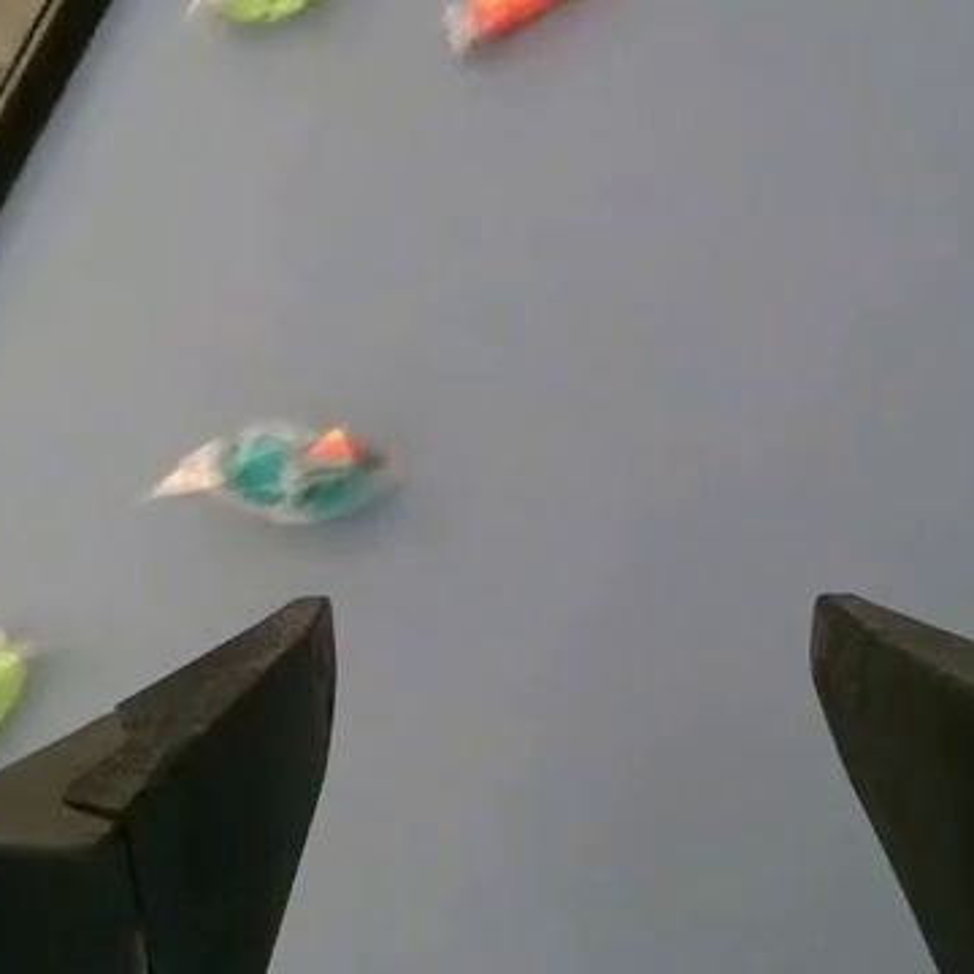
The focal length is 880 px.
What's the approach-axis offset to the tiny teal wrapped candy seen at (x=271, y=472) from the fingertips? [cm] Answer: Looks like 12.3 centimetres.
does the gripper need to shift left to line up with the tiny teal wrapped candy seen at (x=271, y=472)
Reply YES or NO. Answer: YES.
